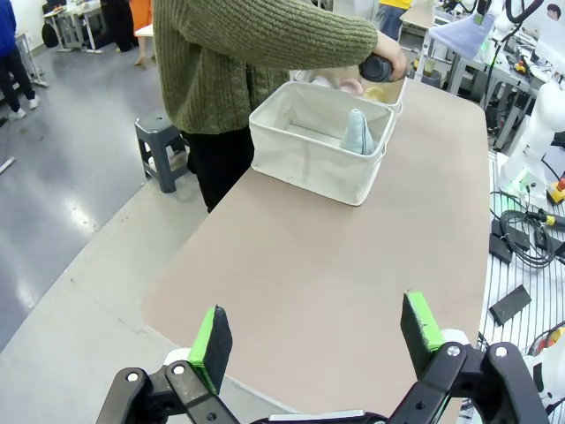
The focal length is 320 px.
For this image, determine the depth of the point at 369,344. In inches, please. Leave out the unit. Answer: 19.7
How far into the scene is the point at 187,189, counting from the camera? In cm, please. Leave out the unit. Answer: 192.1
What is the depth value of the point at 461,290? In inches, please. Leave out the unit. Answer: 22.1
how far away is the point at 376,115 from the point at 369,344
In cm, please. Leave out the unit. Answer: 52.3
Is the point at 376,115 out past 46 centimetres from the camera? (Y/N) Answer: Y
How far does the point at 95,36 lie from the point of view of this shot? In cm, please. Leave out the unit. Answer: 350.2
